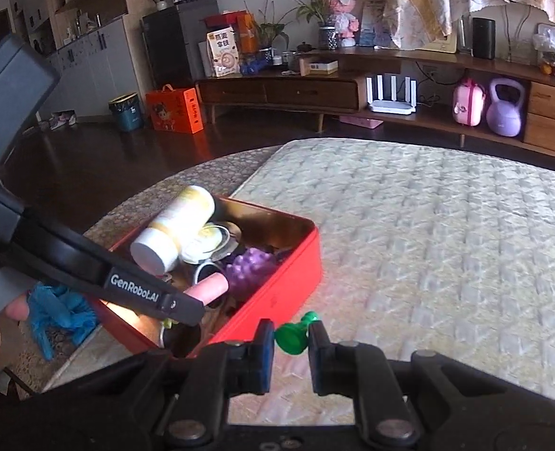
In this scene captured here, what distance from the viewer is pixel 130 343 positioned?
0.285 metres

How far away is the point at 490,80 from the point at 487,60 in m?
0.166

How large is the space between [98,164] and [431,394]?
261.5 cm

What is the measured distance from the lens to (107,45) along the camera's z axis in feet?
8.480

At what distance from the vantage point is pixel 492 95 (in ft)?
4.344

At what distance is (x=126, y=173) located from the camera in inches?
79.36

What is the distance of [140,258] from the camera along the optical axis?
1.105 ft

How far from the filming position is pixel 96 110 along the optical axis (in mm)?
3238

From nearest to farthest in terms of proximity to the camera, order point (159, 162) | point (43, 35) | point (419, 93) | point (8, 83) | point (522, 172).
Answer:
point (8, 83), point (522, 172), point (419, 93), point (159, 162), point (43, 35)

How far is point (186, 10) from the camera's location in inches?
79.43

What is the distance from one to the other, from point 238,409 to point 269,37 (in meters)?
2.319

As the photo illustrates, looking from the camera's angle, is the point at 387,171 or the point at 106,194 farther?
the point at 106,194

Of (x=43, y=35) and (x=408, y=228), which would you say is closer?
(x=408, y=228)

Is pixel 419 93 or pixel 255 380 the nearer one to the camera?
pixel 255 380

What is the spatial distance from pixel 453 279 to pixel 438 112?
1599 mm

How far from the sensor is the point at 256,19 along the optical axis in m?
2.100

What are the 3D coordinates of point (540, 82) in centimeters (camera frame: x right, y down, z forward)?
(109.7, -62.7, 110.1)

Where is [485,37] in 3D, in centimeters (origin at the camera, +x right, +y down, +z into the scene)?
(99.8, -94.1, 133.0)

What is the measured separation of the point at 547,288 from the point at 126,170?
2186 millimetres

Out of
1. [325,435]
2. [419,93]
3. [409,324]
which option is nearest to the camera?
[325,435]

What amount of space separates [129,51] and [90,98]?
103.8 cm

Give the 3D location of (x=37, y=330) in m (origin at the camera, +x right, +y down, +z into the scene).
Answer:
(-0.282, 0.117, 0.331)

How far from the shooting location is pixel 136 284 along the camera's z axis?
139 millimetres
